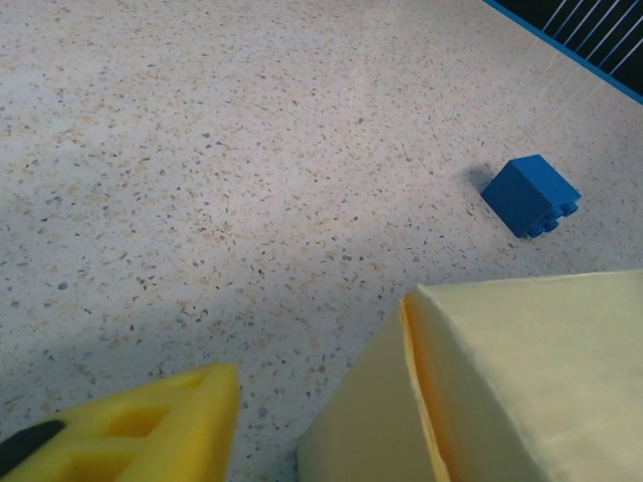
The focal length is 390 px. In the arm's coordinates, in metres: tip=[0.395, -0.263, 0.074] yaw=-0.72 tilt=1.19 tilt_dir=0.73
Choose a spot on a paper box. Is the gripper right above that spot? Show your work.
Paper box: at (522, 382)
Going straight down, the gripper lands at: (326, 384)
Gap right in the image ≈ 0.015 m
Gap up in the image ≈ -0.014 m
Image right, in the arm's axes = (cos(yaw), sin(yaw)) = (cos(-0.72), sin(-0.72)) = (0.752, -0.659)
Image up, in the arm's axes = (-sin(yaw), cos(yaw)) = (0.659, 0.752)
Move = gap right × image right + gap up × image up = 0.015 × (0.752, -0.659) + (-0.014) × (0.659, 0.752) = (0.002, -0.020) m
Goal = tip + move = (0.395, -0.263) + (0.002, -0.020) = (0.397, -0.283) m
Length of the move = √(0.002² + (-0.020)²) = 0.02010 m
Lined up (within 0.02 m)? 0.02010 ≥ 0.02, so no
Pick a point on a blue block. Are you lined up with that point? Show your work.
Blue block: at (529, 196)
Going straight down, the gripper lands at: (326, 384)
Gap right in the image ≈ 0.136 m
Gap up in the image ≈ 0.138 m
Image right, in the arm's axes = (cos(yaw), sin(yaw)) = (cos(-0.72), sin(-0.72)) = (0.752, -0.659)
Image up, in the arm's axes = (-sin(yaw), cos(yaw)) = (0.659, 0.752)
Move = gap right × image right + gap up × image up = 0.136 × (0.752, -0.659) + 0.138 × (0.659, 0.752) = (0.193, 0.014) m
Goal = tip + move = (0.395, -0.263) + (0.193, 0.014) = (0.588, -0.249) m
Length of the move = √(0.193² + 0.014²) = 0.194 m
Lined up (within 0.02 m)? 0.194 ≥ 0.02, so no
